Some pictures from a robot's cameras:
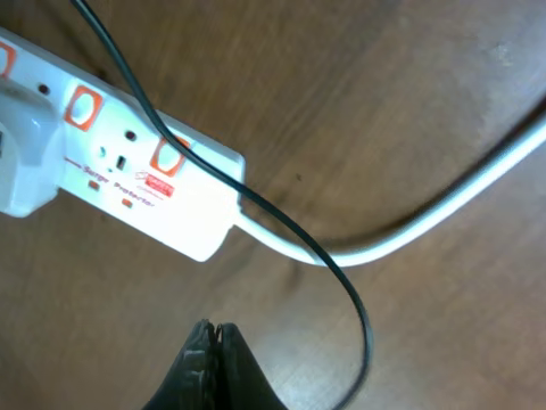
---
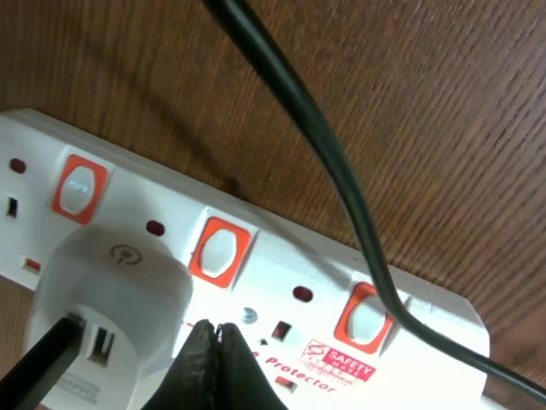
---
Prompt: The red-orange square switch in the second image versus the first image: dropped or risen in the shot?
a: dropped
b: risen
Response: a

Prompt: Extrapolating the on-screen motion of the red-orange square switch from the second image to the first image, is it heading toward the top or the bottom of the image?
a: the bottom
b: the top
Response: b

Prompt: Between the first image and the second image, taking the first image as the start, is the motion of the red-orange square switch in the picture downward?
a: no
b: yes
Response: b

